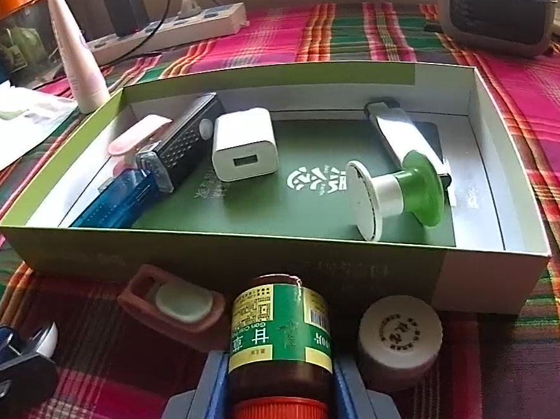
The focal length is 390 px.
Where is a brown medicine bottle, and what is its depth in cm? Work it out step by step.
Location: (280, 341)
Edge pixels: (228, 370), (332, 370)
Apparent size = 332 - 228 = 104 px
Real size: about 2.9 cm
Depth = focal length * real size / apparent size = 390 * 2.9 / 104 = 10.9 cm
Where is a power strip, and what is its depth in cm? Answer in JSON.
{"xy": [223, 20], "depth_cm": 39.0}
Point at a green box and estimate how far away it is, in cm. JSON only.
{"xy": [486, 261], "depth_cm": 10.9}
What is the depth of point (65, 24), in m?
0.250
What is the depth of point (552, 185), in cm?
16.7
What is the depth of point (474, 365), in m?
0.120
